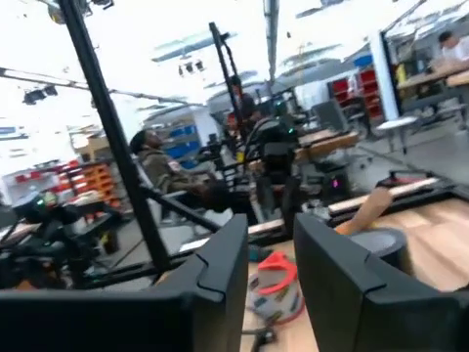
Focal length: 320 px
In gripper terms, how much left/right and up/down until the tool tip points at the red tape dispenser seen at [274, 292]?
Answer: 0.036 m to the right, then 0.269 m down
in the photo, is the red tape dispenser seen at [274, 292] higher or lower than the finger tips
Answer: lower
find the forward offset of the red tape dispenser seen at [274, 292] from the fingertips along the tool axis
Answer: around 0.278 m
